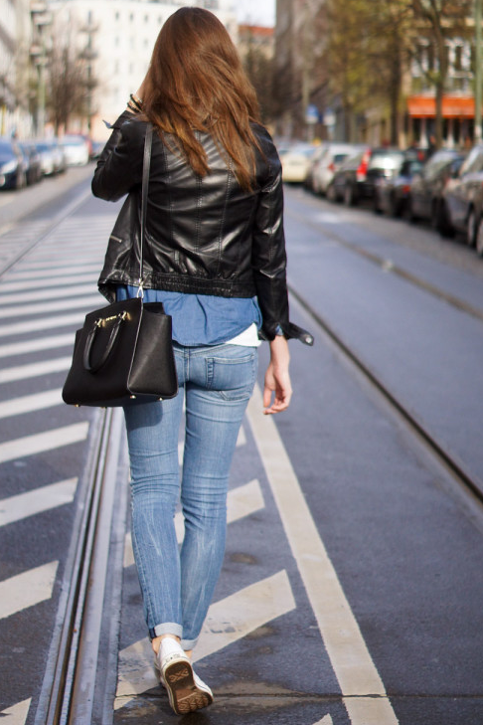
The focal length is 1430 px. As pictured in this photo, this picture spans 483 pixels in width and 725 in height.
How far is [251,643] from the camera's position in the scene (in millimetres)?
4375

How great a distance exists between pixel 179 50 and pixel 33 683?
1788 mm

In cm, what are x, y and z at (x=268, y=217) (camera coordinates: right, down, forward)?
(7, -37, 369)

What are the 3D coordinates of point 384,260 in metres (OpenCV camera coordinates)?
(1.99, -1.43, 20.01)

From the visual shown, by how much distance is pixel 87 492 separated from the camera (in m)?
6.30

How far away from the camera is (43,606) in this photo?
4.71 meters

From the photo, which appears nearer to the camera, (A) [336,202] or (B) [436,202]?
(B) [436,202]

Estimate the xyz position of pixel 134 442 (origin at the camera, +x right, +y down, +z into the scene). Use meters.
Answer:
(-0.28, 0.21, 3.73)

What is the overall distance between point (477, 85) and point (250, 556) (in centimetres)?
3150

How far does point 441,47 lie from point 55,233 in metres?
19.5

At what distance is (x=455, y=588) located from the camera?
4993 millimetres

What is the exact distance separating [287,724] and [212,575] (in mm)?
447

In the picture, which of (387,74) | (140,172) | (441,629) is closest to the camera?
(140,172)

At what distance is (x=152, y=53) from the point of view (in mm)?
3588

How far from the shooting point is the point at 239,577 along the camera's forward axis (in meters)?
5.09

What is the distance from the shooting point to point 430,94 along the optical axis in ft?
224

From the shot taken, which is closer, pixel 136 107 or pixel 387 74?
pixel 136 107

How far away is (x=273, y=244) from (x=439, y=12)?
3749 cm

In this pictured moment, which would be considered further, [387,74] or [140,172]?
[387,74]

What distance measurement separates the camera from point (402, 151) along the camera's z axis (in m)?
36.4

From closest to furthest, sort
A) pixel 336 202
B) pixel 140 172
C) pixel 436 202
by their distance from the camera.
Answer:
pixel 140 172 → pixel 436 202 → pixel 336 202

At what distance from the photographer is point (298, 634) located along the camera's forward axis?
4.47 m

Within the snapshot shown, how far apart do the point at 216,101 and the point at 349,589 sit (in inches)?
80.2
